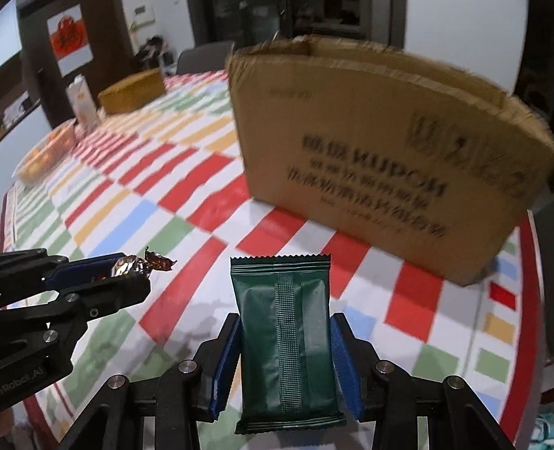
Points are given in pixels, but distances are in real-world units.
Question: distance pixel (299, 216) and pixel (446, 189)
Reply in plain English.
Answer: ~5.6 inches

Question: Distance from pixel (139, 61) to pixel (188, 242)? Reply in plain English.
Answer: It comes to 94.2 inches.

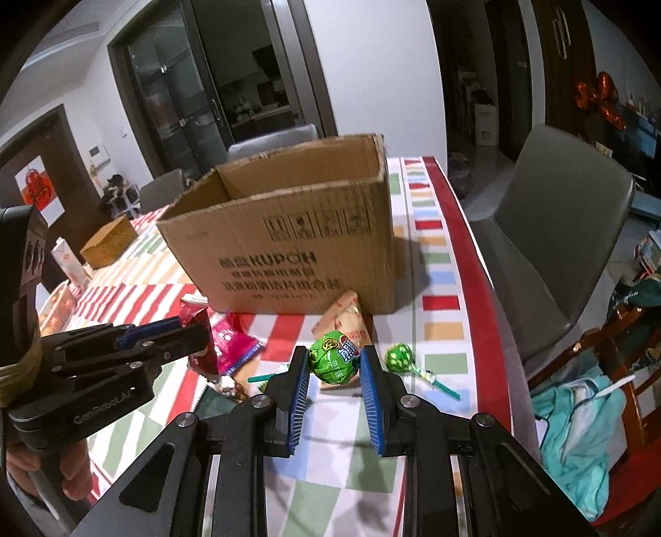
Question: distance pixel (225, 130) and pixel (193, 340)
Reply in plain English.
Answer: ~68.7 inches

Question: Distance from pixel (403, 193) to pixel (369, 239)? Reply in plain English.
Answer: It comes to 12.0 inches.

